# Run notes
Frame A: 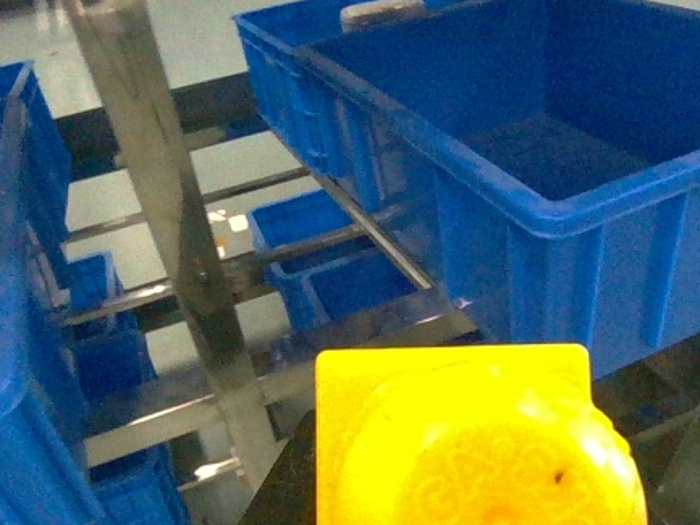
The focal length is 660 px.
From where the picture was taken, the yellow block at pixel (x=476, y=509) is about 2.4 in away.
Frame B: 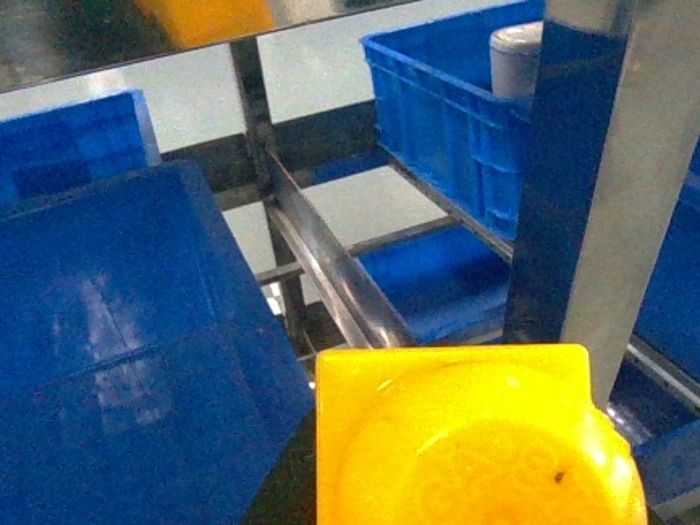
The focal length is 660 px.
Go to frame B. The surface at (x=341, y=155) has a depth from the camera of 41.2 in.
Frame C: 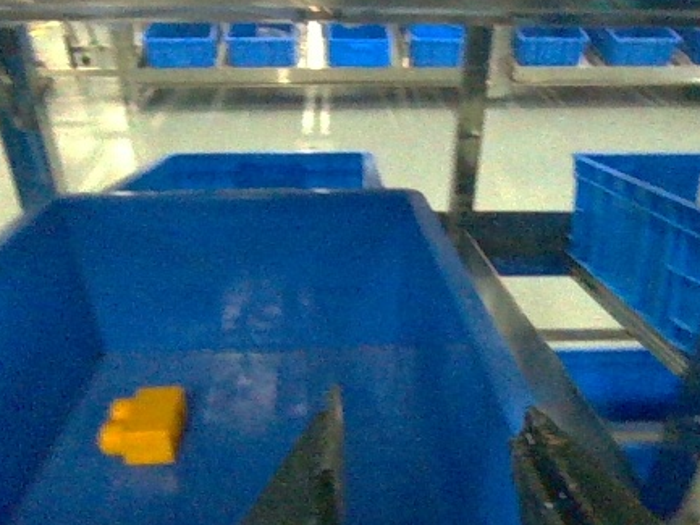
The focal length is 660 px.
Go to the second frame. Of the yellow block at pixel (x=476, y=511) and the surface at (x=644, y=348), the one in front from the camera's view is the yellow block at pixel (x=476, y=511).
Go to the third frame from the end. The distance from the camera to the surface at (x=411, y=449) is 2.4 in.
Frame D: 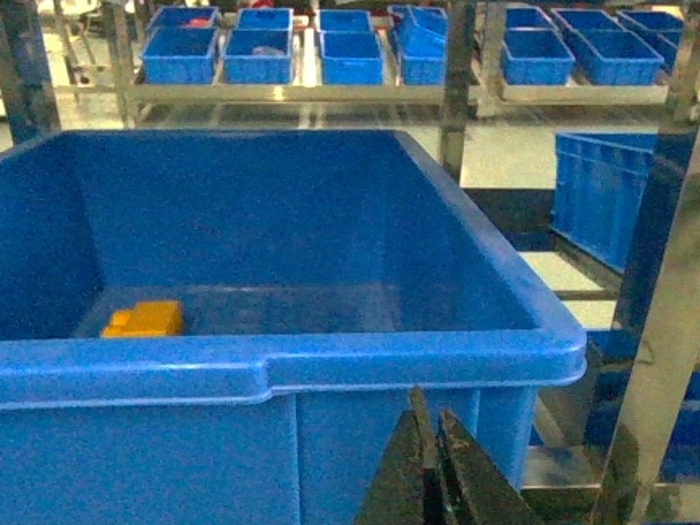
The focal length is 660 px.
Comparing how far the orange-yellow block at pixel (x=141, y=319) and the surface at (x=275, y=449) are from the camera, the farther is the orange-yellow block at pixel (x=141, y=319).
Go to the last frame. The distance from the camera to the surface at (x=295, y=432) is 9.1 in.
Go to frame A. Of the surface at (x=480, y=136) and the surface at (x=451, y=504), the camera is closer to the surface at (x=451, y=504).
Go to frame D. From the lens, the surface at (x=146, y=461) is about 9.2 in away.
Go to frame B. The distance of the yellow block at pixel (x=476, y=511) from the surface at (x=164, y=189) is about 20.3 in.
